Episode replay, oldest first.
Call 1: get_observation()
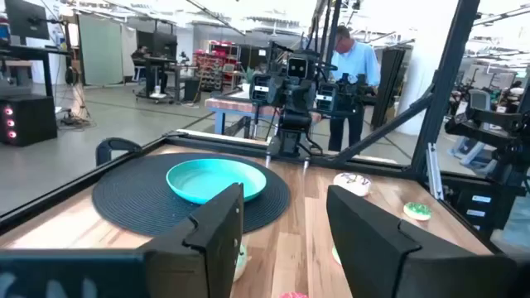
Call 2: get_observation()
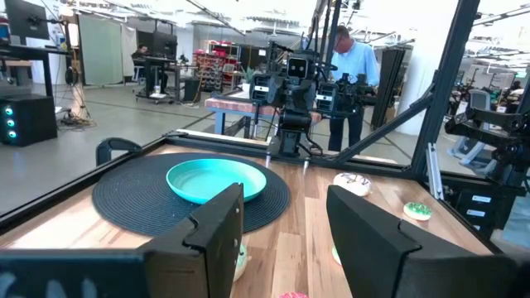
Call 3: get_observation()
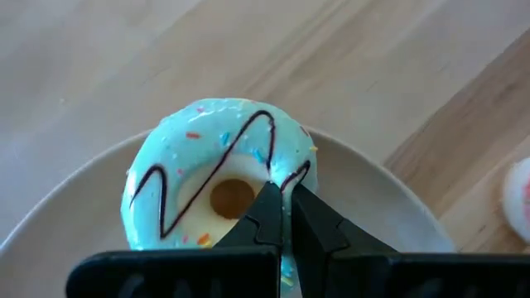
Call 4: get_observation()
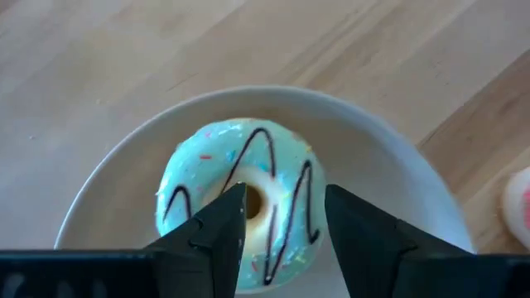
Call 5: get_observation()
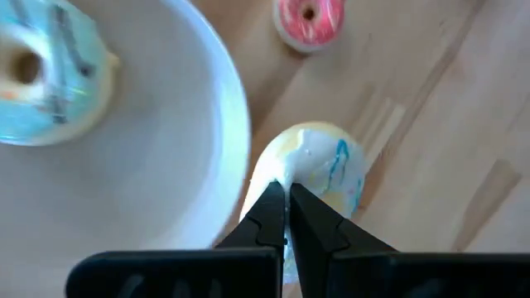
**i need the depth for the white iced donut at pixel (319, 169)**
Around 0.12 m.

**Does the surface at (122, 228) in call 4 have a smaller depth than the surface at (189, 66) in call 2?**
Yes.

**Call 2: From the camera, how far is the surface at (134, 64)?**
Around 5.04 m.

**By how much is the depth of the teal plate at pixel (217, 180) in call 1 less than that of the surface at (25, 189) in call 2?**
1.58 m.

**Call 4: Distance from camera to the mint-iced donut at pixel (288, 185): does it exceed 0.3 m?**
No.

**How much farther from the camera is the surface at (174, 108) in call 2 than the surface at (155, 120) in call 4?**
4.75 m.

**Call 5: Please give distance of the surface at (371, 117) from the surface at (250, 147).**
Around 0.10 m.

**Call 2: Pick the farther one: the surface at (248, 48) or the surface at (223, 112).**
The surface at (248, 48).

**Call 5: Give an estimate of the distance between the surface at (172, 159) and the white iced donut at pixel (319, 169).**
Around 0.11 m.

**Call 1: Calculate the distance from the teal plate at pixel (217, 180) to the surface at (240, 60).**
Around 4.51 m.

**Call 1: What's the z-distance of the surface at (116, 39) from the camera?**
Around 5.01 m.

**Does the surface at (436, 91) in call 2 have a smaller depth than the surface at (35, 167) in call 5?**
No.

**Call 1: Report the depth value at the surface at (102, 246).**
Around 0.36 m.

